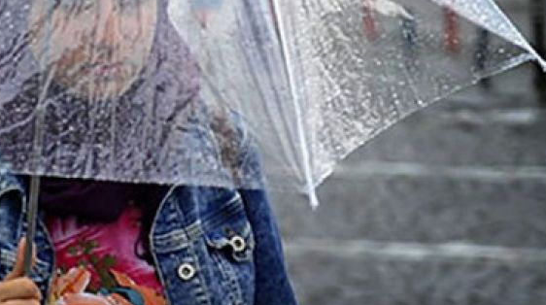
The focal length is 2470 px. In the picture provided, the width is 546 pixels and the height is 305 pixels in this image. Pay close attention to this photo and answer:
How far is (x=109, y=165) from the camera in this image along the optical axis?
3186 mm

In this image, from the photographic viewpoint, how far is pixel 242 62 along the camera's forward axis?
3434mm

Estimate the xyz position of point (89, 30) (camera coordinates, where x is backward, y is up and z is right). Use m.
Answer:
(-3.16, 0.16, -0.23)

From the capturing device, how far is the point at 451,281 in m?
9.98

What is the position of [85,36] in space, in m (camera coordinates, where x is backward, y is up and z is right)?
(-3.17, 0.15, -0.24)

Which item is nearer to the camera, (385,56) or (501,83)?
(385,56)

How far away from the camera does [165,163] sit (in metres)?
3.23

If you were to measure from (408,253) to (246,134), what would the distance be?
7.36 metres

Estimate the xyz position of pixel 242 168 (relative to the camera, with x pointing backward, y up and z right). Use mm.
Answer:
(-3344, -22, -41)

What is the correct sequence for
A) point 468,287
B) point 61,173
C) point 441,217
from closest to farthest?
point 61,173
point 468,287
point 441,217

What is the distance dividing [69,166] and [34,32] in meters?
0.18

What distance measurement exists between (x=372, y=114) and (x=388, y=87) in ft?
0.16

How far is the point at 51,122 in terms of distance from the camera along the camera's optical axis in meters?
3.17

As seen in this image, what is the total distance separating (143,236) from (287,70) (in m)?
0.35

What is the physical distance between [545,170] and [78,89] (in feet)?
34.2

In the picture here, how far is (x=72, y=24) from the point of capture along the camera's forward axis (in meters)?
3.16

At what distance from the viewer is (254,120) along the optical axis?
135 inches

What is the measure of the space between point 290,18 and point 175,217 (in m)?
0.40

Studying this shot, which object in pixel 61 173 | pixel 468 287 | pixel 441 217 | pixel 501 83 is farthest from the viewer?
pixel 501 83

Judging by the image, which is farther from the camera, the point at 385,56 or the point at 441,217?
the point at 441,217

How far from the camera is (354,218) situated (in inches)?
466

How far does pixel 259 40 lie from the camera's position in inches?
137
